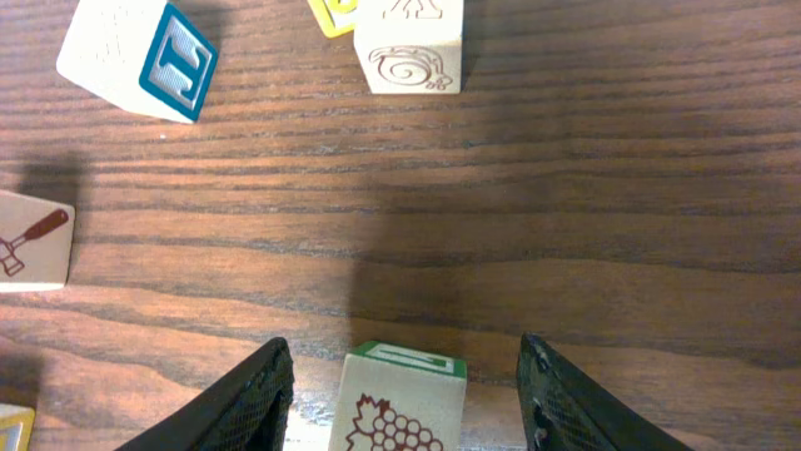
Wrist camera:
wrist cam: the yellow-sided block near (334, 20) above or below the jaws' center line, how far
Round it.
up by 8 cm
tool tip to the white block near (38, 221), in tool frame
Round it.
left by 12 cm, up by 2 cm, forward by 5 cm
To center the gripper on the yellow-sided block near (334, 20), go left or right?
left
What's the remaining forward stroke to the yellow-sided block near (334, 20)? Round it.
approximately 8 cm
